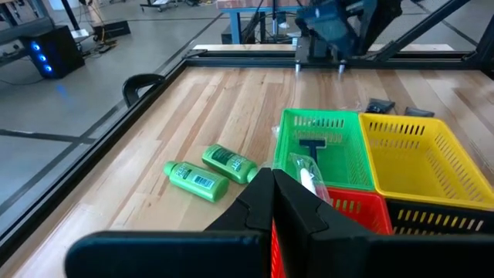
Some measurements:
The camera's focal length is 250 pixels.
Q: Measure the width of the green bottle @ (191,177) from the image. Measure in cm.
A: around 3.4 centimeters
